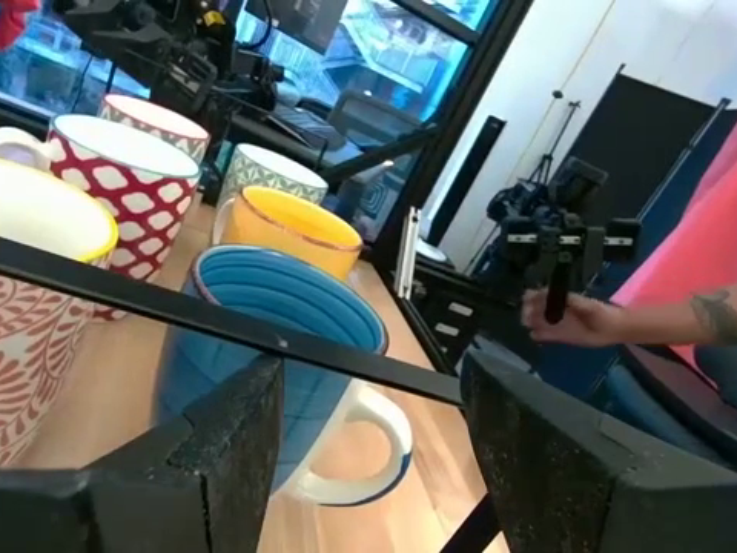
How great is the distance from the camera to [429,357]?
621mm

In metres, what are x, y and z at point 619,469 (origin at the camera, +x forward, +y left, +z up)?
(0.060, -0.029, -0.023)

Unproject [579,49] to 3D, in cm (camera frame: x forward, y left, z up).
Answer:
(298.5, -121.1, 131.0)

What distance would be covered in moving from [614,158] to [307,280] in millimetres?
2410

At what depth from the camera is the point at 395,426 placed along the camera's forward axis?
0.665ft

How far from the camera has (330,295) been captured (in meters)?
0.24

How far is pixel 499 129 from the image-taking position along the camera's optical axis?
3182mm

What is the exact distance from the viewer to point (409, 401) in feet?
1.60

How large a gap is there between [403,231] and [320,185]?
1.311 ft

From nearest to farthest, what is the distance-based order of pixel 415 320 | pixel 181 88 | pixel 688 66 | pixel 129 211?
pixel 129 211 → pixel 181 88 → pixel 415 320 → pixel 688 66

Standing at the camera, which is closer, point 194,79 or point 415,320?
point 194,79

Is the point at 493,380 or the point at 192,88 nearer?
the point at 493,380

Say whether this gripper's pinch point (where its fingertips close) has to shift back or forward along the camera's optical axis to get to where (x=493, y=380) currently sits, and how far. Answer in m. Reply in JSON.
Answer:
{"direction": "back", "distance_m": 0.021}

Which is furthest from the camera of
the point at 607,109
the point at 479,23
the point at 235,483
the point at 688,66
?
the point at 688,66

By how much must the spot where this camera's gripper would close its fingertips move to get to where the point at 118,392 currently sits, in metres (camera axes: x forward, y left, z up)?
(0.149, 0.137, -0.043)

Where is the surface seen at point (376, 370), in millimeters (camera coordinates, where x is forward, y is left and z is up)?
(110, -2, -21)

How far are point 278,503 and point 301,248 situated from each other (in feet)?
0.52

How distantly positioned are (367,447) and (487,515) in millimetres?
257

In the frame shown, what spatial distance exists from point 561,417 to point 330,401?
126 mm

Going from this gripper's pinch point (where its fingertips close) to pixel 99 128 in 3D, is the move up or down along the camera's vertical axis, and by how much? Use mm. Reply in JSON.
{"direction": "up", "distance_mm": 111}

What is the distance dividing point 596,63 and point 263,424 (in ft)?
11.14

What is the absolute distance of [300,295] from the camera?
241 millimetres

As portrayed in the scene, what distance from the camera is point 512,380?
8.9 cm

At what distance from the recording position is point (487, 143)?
322.1 cm

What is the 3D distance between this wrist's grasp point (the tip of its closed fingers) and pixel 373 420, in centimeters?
10.0

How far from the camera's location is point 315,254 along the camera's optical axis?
0.29 metres
